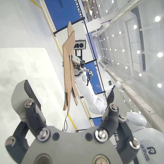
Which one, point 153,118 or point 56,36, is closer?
point 56,36

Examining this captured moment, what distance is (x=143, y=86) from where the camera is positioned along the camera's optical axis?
4.990 meters

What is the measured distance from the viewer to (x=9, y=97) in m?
0.243

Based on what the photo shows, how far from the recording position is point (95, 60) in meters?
3.083

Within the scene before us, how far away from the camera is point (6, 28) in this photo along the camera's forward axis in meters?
0.880

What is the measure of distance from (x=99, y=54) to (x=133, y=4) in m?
4.283

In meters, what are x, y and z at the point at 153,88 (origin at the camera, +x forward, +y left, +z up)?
(4.370, -3.889, -0.356)

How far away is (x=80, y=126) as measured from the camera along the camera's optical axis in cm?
253.4

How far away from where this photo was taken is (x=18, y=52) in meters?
0.334

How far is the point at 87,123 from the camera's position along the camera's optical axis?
11.201ft

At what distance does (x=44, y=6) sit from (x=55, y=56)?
1.883 meters

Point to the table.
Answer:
(11, 74)

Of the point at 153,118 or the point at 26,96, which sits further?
the point at 153,118

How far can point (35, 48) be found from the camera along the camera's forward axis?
1.568 ft

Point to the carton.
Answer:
(67,72)

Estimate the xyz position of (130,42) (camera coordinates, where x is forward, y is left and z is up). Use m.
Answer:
(4.949, -3.000, 2.453)

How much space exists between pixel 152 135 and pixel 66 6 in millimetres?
3514

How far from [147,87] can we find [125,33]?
11.749 ft

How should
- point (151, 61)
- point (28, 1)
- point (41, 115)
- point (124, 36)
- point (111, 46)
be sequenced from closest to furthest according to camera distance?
point (41, 115), point (28, 1), point (151, 61), point (124, 36), point (111, 46)

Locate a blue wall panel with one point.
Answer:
[64,11]
